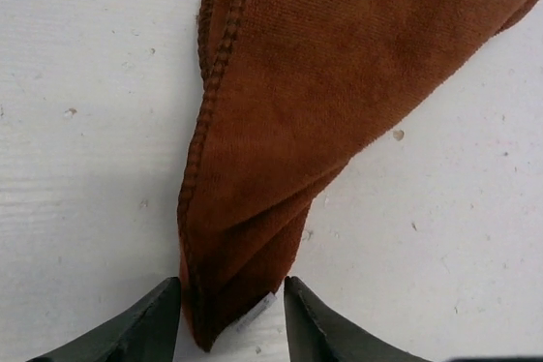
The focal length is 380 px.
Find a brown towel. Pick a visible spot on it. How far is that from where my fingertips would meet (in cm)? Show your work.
Where the fingertips would meet: at (233, 283), depth ≈ 14.8 cm
Brown towel: at (313, 68), depth ≈ 14.6 cm
Ahead = object depth − fingertip depth = 14.6 − 14.8 = -0.2 cm
Right of the fingertips ≈ 3.1 cm
Down from the fingertips ≈ -8.4 cm
Straight-line distance = √(ahead² + right² + down²) = √((-0.2)² + 3.1² + (-8.4)²) = 9.0 cm
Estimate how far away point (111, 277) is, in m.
0.153
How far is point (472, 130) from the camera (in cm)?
20.2
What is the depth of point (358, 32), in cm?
14.5
